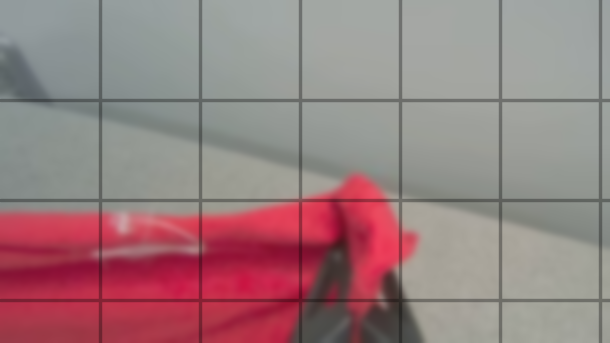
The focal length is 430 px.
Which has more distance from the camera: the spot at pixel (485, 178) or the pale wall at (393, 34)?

The spot at pixel (485, 178).

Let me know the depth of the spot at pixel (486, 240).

37.5 centimetres.

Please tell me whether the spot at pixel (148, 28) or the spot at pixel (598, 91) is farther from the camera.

The spot at pixel (148, 28).

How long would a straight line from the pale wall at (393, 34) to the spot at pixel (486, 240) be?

24.3 centimetres.

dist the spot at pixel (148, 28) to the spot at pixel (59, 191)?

31.8 centimetres.

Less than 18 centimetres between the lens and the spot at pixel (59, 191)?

No.

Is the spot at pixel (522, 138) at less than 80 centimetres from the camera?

Yes.

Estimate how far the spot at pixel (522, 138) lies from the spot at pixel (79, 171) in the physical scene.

47.7 centimetres.

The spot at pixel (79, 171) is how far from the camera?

42.2 centimetres.

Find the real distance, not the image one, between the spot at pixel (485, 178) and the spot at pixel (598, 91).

17.6 centimetres.

